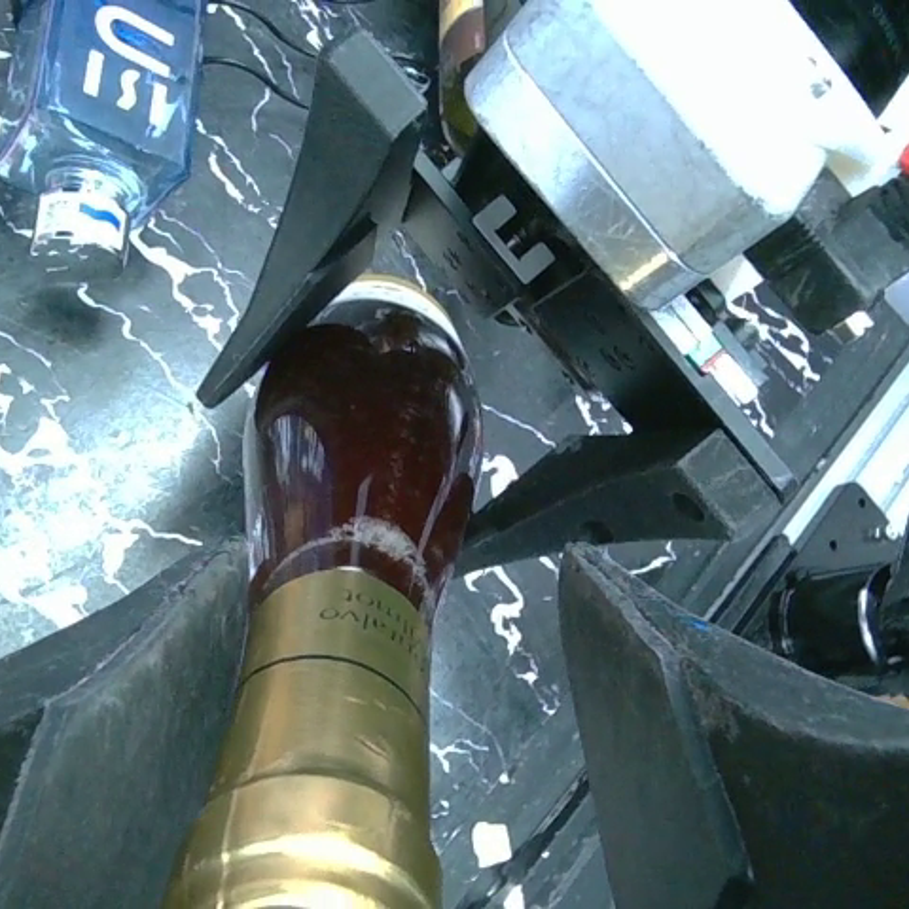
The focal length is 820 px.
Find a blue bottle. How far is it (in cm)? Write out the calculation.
Pixel: (106, 55)
Endpoints: (14, 125), (189, 143)
Span in the image = √((189 - 14)² + (143 - 125)²) = 176 px
Actual span ≈ 6.1 cm
Distance from the camera = focal length · actual span / span in the image = 820 · 6.1 / 176 = 28.4 cm
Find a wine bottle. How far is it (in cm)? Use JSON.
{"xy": [364, 436], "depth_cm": 19.9}
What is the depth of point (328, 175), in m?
0.173
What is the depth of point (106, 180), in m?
0.303
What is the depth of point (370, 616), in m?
0.151
